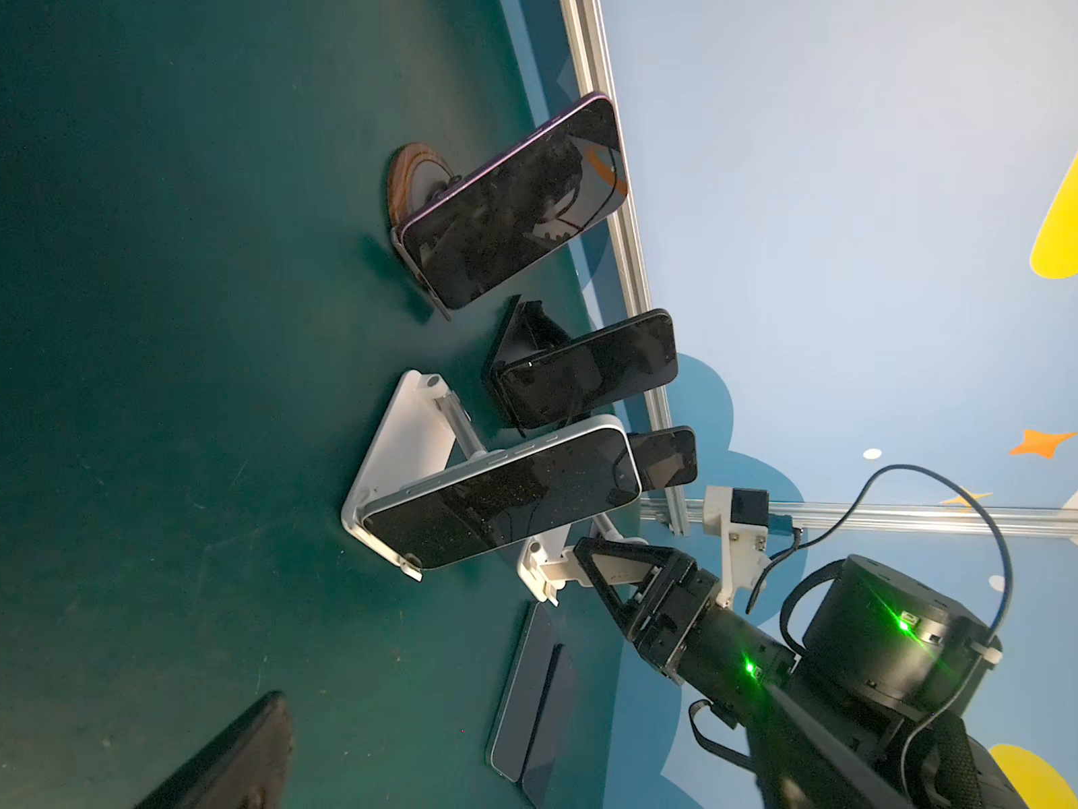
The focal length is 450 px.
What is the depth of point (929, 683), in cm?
21.1
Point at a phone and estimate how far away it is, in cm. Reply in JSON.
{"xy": [545, 484], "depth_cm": 23.8}
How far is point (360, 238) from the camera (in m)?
0.261
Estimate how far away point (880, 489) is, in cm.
78.1
